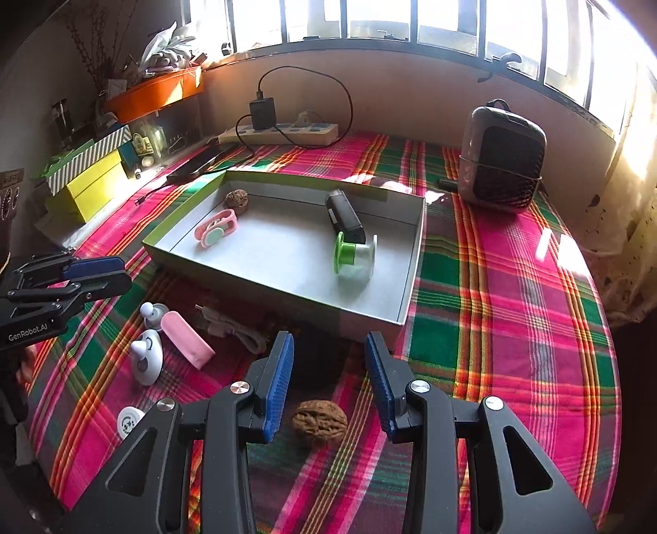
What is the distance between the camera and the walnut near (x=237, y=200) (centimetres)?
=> 25.1 cm
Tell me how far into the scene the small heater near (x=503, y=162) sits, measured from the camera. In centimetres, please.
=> 21.8 cm
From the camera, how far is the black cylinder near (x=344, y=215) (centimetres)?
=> 21.8 cm
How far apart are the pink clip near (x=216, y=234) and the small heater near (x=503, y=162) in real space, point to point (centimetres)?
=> 32.9 cm
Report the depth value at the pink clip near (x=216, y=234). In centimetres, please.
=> 23.3 cm
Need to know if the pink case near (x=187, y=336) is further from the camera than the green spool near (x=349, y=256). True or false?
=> false
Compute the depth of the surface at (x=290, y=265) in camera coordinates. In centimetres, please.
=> 21.6 cm
